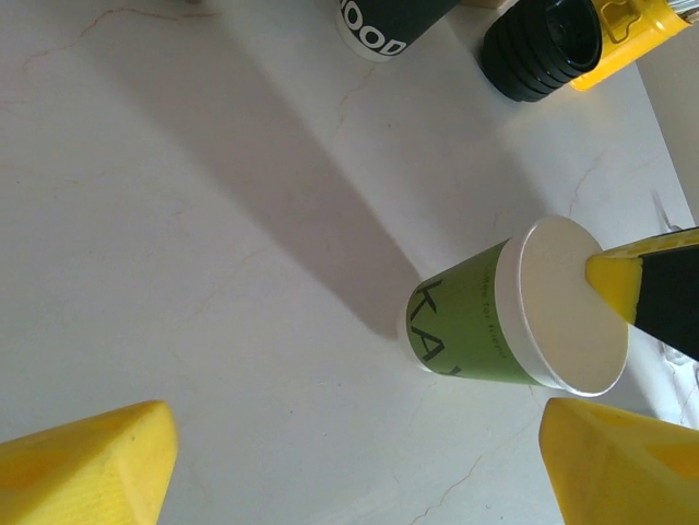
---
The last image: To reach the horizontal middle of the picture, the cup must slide left.
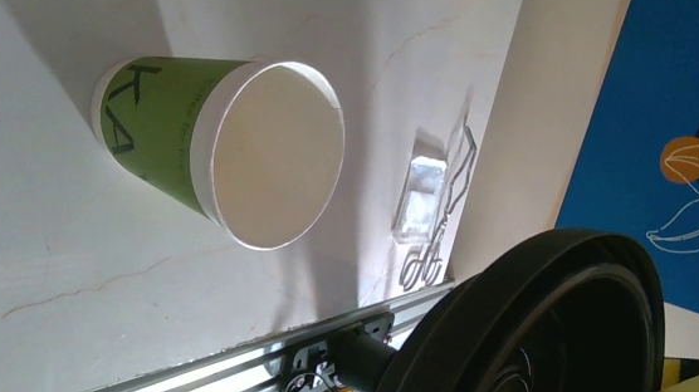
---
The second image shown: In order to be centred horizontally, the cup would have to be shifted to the right.
